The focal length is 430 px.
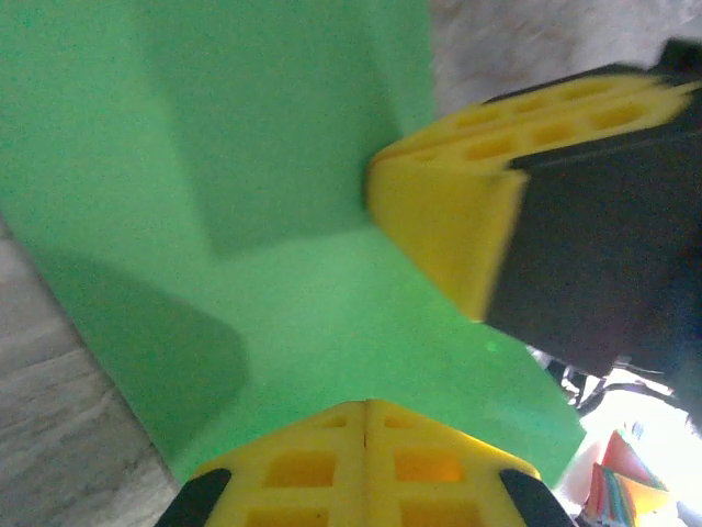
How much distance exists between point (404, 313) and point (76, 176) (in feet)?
0.318

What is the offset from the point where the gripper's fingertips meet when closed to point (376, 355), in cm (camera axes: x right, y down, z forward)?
(0.5, -0.8, 3.6)

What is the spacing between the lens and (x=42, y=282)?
0.205ft

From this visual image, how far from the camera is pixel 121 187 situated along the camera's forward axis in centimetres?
6.7

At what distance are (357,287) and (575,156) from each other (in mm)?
62

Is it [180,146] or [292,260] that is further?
[292,260]

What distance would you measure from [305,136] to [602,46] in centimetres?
18.2

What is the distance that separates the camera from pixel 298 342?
10.6cm

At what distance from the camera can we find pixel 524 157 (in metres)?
0.078

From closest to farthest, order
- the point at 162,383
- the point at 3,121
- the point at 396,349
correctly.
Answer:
the point at 3,121 < the point at 162,383 < the point at 396,349

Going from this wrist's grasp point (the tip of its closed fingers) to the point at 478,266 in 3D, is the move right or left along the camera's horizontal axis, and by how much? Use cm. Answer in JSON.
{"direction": "right", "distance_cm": 2.3}

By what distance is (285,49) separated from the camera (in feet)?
0.264

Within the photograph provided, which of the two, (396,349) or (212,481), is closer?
(212,481)

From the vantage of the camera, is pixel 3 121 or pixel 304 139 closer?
pixel 3 121

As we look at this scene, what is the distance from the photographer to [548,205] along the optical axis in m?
0.076

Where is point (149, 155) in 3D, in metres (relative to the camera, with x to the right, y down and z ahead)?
(-0.033, -0.017, 0.068)

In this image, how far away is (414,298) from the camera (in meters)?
0.137

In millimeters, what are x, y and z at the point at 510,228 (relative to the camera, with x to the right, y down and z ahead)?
(28, -6, 79)

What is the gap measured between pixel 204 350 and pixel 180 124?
43 millimetres

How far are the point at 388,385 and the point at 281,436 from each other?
0.067 m

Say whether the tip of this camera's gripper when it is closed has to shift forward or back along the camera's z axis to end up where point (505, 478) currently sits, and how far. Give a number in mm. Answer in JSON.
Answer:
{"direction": "back", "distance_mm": 32}

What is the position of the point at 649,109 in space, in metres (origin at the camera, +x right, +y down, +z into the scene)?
(0.054, -0.029, 0.079)

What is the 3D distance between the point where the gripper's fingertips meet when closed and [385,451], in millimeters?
25

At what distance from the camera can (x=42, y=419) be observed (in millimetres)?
68

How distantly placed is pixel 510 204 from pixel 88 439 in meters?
0.085

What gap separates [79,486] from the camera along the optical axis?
7.5cm

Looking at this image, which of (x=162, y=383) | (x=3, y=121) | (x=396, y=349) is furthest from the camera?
(x=396, y=349)
